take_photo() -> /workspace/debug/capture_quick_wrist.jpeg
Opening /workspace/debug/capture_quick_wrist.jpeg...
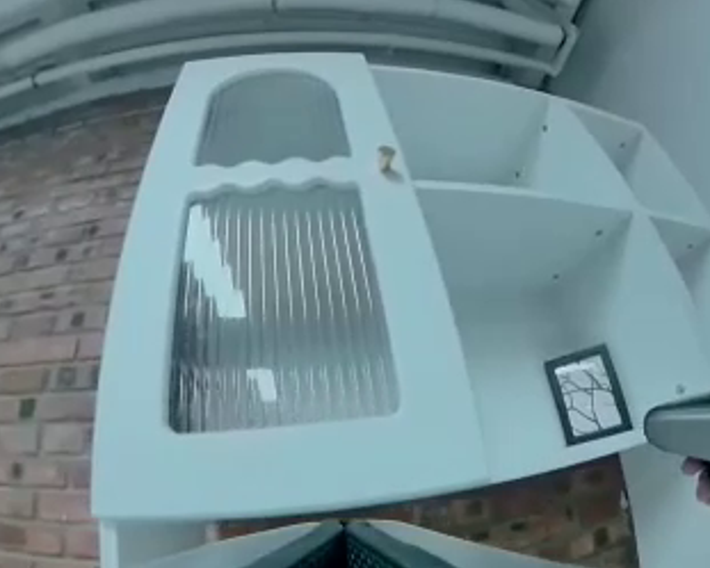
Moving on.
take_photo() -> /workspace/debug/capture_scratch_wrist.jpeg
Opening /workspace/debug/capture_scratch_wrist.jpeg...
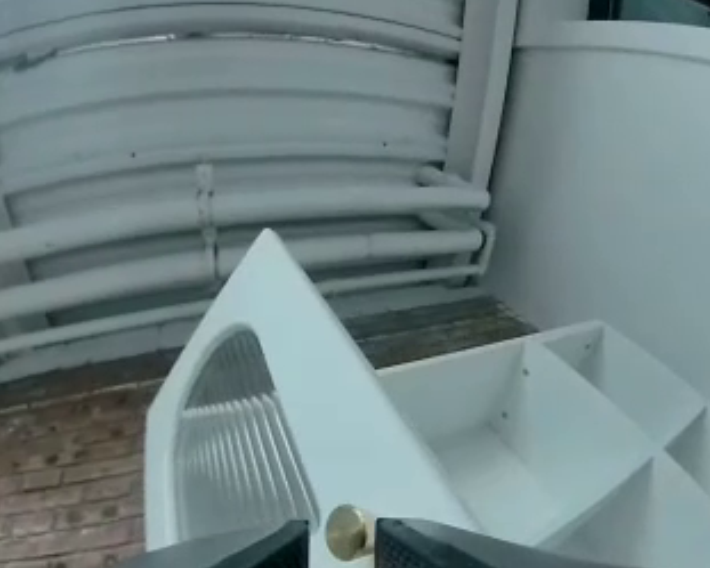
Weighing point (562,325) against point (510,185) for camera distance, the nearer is point (562,325).
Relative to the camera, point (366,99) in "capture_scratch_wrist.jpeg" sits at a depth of 52.4 inches.
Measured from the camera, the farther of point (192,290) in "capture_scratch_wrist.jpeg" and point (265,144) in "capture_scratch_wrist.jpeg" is point (265,144) in "capture_scratch_wrist.jpeg".
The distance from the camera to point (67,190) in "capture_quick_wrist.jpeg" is 29.9 inches.
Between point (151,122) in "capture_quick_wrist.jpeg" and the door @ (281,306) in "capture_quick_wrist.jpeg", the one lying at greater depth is point (151,122) in "capture_quick_wrist.jpeg".
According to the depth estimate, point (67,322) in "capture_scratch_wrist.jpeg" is 35.0 inches from the camera.
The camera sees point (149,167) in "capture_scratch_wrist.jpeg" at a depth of 43.6 inches.
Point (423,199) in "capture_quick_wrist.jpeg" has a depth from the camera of 16.5 inches.
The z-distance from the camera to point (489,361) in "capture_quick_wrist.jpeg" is 21.9 inches.
